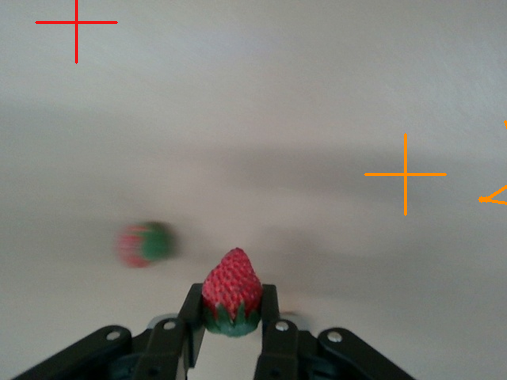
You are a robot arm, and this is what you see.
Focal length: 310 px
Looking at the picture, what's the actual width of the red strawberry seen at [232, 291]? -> 2.8 cm
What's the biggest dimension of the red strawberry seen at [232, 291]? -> 4.2 cm
